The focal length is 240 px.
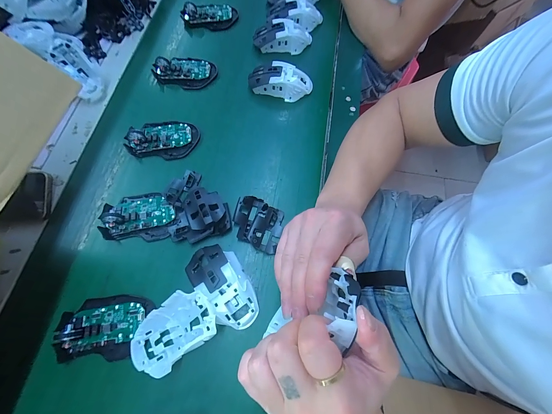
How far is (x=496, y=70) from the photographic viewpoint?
23.3 centimetres

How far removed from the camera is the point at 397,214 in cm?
44.2

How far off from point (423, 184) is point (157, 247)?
1.28 metres

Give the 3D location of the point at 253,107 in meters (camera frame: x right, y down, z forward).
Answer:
(-0.041, -0.179, 0.440)

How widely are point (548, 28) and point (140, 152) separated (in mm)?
493

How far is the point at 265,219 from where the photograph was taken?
1.195 feet

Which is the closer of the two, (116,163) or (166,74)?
(116,163)

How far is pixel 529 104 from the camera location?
21.0 cm

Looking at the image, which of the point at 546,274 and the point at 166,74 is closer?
the point at 546,274

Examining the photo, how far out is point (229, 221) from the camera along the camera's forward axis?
14.04 inches

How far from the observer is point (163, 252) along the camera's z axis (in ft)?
1.16

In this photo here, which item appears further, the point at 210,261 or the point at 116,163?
the point at 116,163

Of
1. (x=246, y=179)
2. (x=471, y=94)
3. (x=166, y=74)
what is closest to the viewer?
(x=471, y=94)

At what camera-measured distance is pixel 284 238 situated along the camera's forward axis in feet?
0.87

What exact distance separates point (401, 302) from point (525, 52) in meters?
0.32

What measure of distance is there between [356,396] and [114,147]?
470 millimetres

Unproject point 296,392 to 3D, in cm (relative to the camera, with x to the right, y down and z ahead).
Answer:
(1.3, 12.1, 15.9)

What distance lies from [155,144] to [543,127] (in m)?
0.47

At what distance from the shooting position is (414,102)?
347 millimetres

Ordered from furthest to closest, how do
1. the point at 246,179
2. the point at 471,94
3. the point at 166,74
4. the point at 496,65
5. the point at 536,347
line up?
1. the point at 166,74
2. the point at 246,179
3. the point at 471,94
4. the point at 496,65
5. the point at 536,347

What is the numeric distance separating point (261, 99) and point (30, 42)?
402 millimetres

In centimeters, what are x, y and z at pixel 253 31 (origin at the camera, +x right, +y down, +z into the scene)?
(-4.5, -34.9, 48.7)

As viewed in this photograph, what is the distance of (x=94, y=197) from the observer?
0.38 metres
